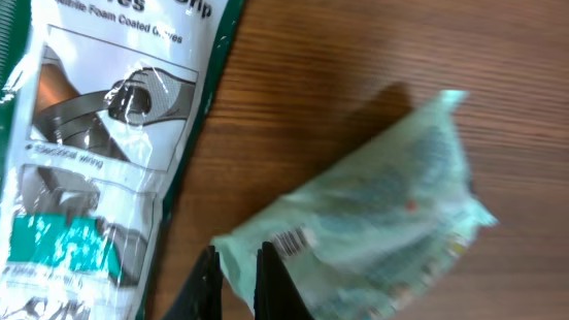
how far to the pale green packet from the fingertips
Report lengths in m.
Approximately 0.071 m
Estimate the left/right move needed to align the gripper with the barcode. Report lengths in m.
Right: 0.022 m
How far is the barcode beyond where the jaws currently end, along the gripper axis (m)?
Approximately 0.035 m
